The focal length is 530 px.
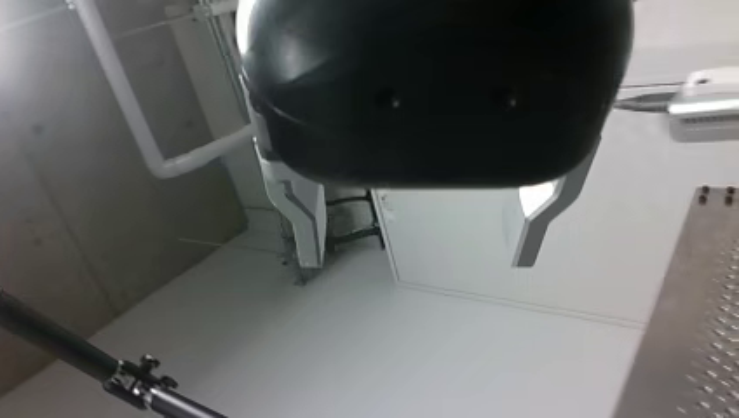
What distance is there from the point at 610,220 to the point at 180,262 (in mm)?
1944

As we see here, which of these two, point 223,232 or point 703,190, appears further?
point 223,232

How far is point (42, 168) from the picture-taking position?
2.065m

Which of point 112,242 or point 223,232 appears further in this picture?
point 223,232

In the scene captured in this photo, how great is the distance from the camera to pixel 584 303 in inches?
61.09

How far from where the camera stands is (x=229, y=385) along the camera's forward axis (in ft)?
5.586

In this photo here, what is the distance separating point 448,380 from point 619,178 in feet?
2.309

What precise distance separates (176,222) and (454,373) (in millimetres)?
1588

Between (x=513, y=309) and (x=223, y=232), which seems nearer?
(x=513, y=309)

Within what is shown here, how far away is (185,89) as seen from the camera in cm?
249.2

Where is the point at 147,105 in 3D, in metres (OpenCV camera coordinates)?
(-1.009, -0.513, 2.369)

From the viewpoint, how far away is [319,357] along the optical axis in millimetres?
1710

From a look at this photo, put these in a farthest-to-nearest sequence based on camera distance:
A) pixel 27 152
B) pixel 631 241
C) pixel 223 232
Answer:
1. pixel 223 232
2. pixel 27 152
3. pixel 631 241

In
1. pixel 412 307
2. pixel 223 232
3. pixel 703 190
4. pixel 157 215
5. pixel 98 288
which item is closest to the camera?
pixel 703 190

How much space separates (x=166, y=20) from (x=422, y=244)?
62.40 inches

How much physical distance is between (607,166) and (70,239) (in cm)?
201.7

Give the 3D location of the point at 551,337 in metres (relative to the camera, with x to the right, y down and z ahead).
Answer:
(0.519, 0.341, 1.553)

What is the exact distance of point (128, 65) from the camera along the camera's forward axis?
2.288m

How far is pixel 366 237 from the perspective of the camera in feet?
7.249

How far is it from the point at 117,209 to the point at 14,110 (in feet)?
1.768

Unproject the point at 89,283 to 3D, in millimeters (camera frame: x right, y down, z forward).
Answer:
(-1200, 264, 2248)

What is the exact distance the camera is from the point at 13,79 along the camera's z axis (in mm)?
1955

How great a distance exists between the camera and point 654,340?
52.4cm
